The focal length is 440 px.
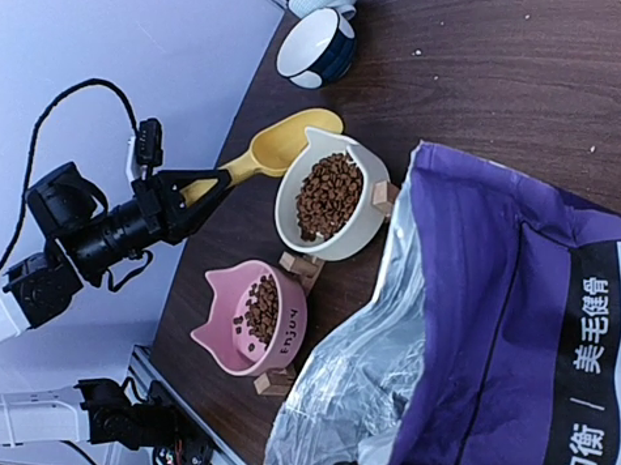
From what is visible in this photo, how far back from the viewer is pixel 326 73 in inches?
21.10

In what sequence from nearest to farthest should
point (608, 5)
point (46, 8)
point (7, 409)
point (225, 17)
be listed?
point (608, 5)
point (7, 409)
point (46, 8)
point (225, 17)

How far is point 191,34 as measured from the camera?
0.731 meters

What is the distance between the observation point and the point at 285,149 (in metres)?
0.526

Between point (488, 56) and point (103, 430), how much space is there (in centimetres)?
62.6

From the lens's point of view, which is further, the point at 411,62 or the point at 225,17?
the point at 225,17

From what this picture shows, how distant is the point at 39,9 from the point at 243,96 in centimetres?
41.5

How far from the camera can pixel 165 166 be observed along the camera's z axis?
0.746m

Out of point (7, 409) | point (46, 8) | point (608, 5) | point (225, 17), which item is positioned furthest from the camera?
point (225, 17)

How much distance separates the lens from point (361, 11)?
59.9cm

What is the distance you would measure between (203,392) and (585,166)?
0.533 m

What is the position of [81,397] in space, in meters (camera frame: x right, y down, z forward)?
(-0.295, 0.205, 0.487)

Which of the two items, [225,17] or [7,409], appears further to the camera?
[225,17]

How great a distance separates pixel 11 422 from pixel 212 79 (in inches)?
25.26

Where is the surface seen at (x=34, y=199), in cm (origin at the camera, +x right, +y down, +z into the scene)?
(-28.9, -3.6, 40.3)

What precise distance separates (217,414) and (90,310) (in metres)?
0.320

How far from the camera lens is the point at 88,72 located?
2.068ft

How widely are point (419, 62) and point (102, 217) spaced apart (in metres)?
0.400

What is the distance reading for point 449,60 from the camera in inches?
17.65

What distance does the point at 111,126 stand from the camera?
67.6 cm

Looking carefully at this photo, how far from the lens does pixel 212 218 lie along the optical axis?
0.692 metres

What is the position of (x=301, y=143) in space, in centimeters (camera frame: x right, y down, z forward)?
(-1.2, -10.6, 52.2)

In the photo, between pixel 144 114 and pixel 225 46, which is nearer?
pixel 144 114
